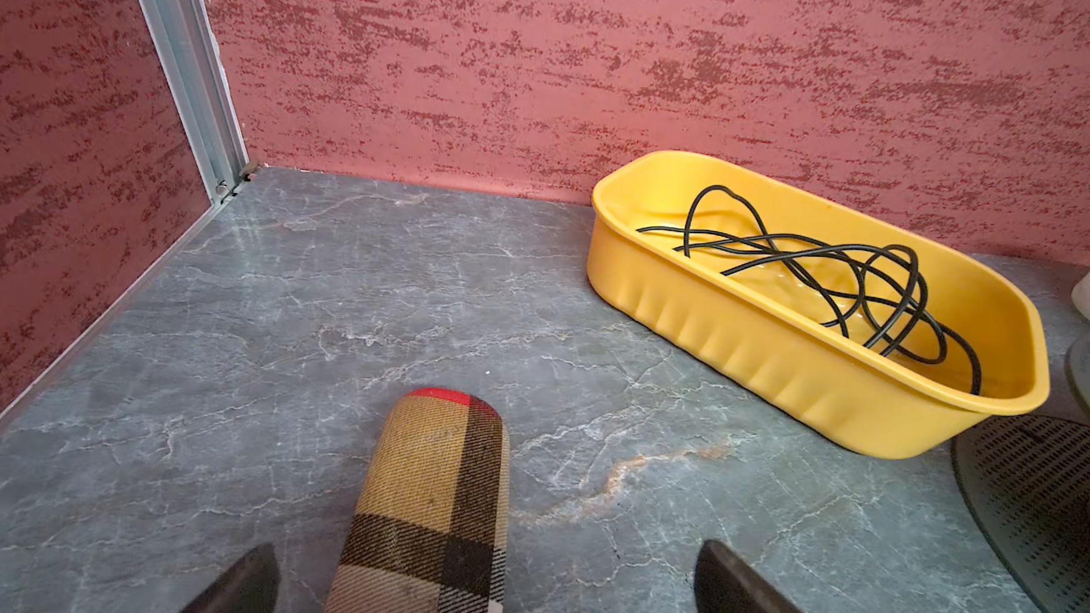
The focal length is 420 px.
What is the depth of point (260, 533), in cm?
18.5
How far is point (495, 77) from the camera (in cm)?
37.9
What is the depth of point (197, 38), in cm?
36.3
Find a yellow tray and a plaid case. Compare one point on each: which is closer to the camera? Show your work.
Yellow tray: at (735, 348), depth ~ 24.2 cm
Plaid case: at (435, 539), depth ~ 15.5 cm
Comparison: 15.5 < 24.2
Closer to the camera: plaid case
